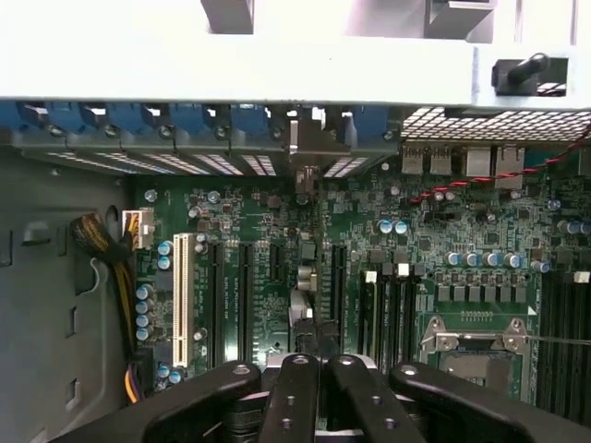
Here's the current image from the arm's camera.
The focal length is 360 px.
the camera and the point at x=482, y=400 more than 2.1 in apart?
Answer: yes
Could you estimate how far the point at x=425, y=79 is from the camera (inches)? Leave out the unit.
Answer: 3.6
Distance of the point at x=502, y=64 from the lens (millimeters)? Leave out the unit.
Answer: 92
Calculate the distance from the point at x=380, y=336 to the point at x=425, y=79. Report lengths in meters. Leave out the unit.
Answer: 0.190
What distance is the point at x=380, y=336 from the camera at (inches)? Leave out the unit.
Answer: 9.6
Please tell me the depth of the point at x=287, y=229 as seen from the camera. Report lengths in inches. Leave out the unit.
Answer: 9.6
